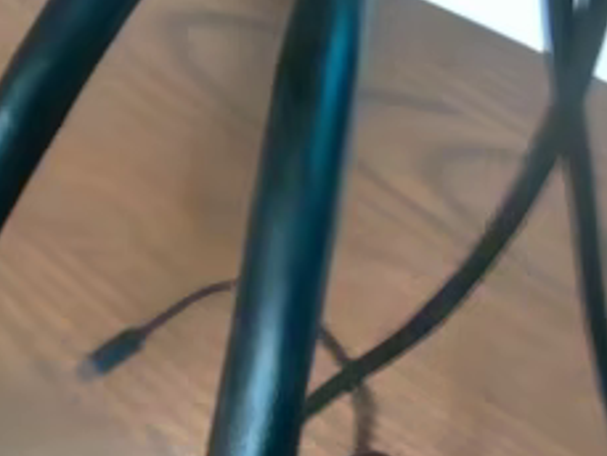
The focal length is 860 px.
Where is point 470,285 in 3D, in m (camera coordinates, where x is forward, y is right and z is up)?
(0.523, 0.096, -0.034)

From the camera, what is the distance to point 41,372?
502mm

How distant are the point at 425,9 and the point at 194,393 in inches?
11.98

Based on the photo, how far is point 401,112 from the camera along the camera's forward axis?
1.890 ft

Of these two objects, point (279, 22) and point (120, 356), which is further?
point (279, 22)

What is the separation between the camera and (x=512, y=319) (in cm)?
51.9

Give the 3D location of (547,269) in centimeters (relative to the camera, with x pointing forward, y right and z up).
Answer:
(53.2, 14.1, -2.5)

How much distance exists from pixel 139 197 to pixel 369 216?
0.481ft

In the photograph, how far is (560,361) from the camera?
50.8 cm

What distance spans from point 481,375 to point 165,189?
22.4cm

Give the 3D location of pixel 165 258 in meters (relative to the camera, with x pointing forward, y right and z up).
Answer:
(0.534, -0.087, -0.019)

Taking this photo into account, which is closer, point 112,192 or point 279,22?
point 112,192

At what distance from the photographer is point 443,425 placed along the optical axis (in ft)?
1.62

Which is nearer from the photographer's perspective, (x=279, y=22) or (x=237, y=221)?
(x=237, y=221)

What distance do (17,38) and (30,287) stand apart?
19.3cm

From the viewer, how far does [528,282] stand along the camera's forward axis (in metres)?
0.53

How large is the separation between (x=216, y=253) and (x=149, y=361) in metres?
0.08

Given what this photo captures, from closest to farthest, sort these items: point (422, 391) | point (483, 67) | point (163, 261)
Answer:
point (422, 391)
point (163, 261)
point (483, 67)

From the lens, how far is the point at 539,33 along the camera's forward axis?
580 mm

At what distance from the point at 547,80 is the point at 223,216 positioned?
225mm

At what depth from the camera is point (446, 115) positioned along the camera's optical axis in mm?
575

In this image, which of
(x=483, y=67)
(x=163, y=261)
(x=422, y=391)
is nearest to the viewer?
(x=422, y=391)

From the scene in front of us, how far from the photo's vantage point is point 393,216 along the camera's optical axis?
21.49 inches
